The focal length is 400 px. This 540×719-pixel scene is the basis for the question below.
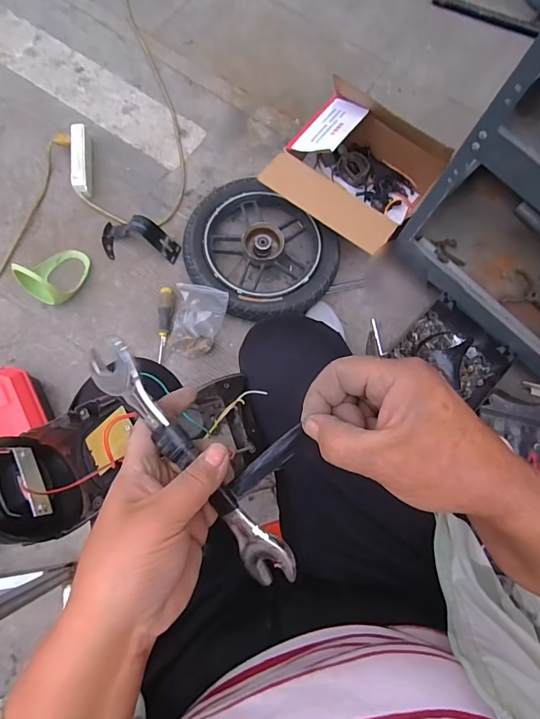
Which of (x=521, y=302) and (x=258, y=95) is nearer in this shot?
(x=521, y=302)

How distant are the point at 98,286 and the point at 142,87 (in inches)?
23.34

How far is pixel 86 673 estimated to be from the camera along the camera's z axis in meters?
0.21

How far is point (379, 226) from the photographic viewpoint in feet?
2.90

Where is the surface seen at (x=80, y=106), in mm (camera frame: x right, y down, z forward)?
(-511, -684, 1074)

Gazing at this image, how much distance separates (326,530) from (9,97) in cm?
133.4

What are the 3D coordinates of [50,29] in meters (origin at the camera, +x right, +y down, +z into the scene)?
(-0.623, -0.937, 1.129)

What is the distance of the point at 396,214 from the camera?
102.0cm

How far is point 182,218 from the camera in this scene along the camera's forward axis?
39.27 inches

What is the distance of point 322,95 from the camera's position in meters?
1.12

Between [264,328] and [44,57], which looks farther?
[44,57]

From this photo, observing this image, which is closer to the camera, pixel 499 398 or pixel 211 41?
pixel 499 398

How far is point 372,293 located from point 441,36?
87.7 centimetres

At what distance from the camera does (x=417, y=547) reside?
383mm

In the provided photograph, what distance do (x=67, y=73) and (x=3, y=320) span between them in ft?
2.37

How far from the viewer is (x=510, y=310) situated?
915 millimetres

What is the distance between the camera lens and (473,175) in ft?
3.06

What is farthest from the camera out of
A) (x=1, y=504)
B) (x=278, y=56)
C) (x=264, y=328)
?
(x=278, y=56)

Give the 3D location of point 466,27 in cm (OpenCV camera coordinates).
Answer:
(58.3, -98.3, 117.8)

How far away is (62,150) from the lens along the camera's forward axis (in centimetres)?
100.4

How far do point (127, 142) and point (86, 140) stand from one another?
0.325ft

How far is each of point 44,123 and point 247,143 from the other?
0.54 metres

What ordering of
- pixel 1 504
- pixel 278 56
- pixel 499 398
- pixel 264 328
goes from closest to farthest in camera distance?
pixel 1 504
pixel 264 328
pixel 499 398
pixel 278 56
